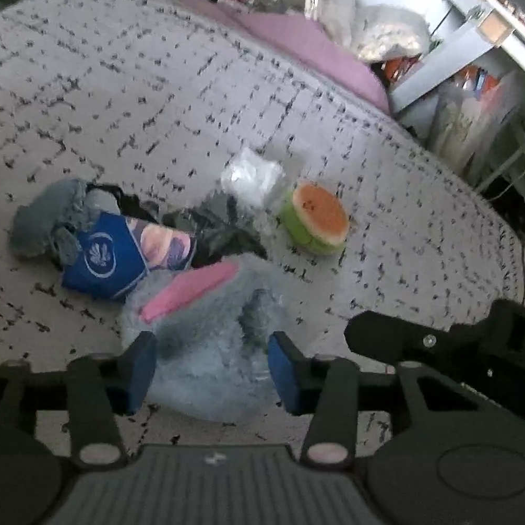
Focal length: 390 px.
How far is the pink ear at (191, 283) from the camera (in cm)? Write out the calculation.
Physical span ≈ 5.0 cm
Endpoints: (140, 315), (231, 260)
Apparent span = √((231 − 140)² + (315 − 260)²) = 106 px
Distance = focal length × physical span / apparent span = 390 × 5.0 / 106 = 18.4 cm
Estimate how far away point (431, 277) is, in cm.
33.3
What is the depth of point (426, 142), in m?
0.87
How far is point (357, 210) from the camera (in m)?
0.35
